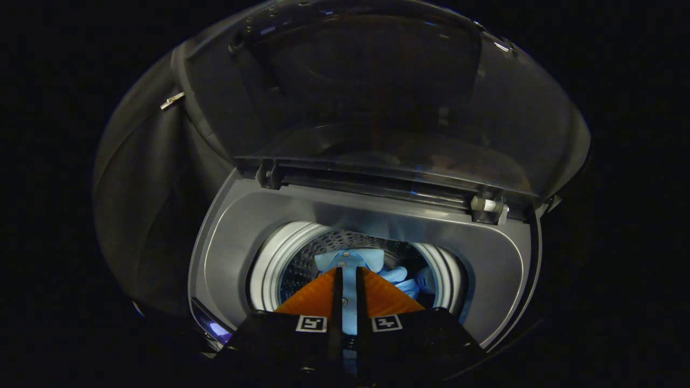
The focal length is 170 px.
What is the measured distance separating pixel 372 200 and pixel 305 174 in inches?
3.27

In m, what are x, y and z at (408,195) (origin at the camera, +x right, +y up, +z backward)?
(0.057, 0.001, -0.161)

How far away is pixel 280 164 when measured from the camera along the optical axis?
182mm

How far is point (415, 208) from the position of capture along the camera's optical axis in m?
0.155

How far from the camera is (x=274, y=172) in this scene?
18.7cm

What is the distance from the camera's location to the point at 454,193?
14.9cm

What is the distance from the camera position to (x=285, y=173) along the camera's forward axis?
7.79 inches

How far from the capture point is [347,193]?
176 mm

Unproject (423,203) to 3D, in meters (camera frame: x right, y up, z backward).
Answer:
(0.071, -0.009, -0.157)

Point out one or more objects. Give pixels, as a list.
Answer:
- light blue garment (349,260)
- washing machine (226,258)
- lid (378,96)

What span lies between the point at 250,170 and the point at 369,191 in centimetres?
16.7

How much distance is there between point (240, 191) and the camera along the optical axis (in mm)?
207

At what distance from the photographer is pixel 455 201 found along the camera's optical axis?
149 mm
